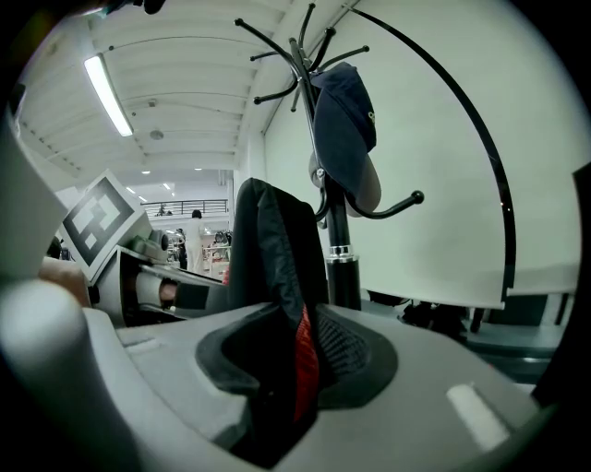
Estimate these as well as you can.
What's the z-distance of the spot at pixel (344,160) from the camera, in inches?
Roughly 5.8 in.
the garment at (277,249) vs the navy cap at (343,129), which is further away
That would be the navy cap.
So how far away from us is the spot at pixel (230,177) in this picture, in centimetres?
449.0 cm.
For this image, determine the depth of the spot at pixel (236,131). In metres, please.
1.926 m from the camera.
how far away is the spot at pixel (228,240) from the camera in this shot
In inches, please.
121.2 in.
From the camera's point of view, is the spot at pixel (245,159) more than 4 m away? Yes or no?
no
